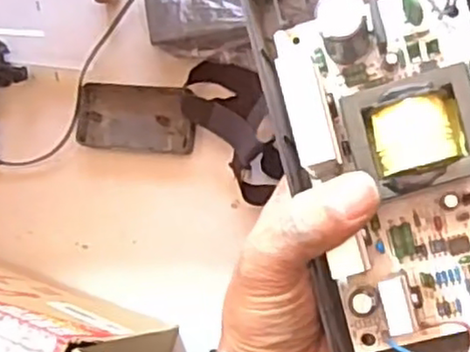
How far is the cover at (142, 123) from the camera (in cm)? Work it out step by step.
Opposite edges: (77, 118), (194, 125)
Real size ≈ 15.2 cm
Apparent size = √((194 - 77)² + (125 - 118)²) = 117 px
Focal length ≈ 680 px
Distance = focal length × real size / apparent size = 680 × 15.2 / 117 = 88.3 cm
